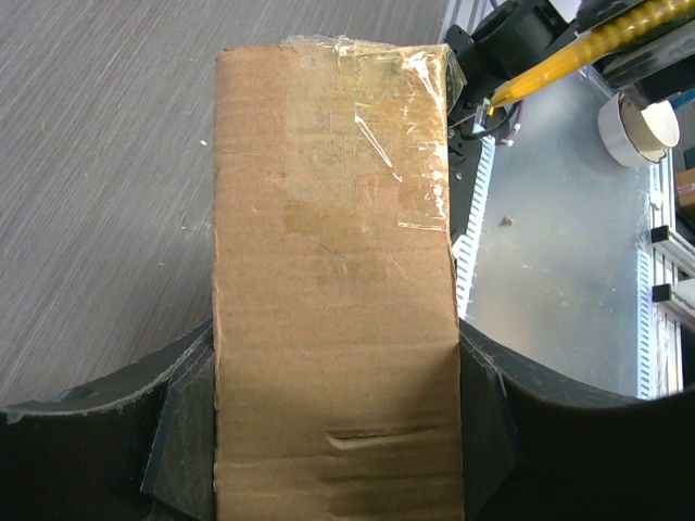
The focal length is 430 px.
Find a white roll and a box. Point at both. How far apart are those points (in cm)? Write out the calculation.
White roll: at (641, 125), depth ≈ 66.6 cm
Box: at (332, 282), depth ≈ 10.6 cm
Difference in the image plane ≈ 51.7 cm
Depth difference = 66.6 - 10.6 = 56.0 cm
Total distance = √(difference in the image plane² + depth difference²) = √(51.7² + 56.0²) = 76.2 cm
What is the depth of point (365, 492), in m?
0.100
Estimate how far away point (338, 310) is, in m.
0.105
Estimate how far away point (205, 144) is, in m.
0.370
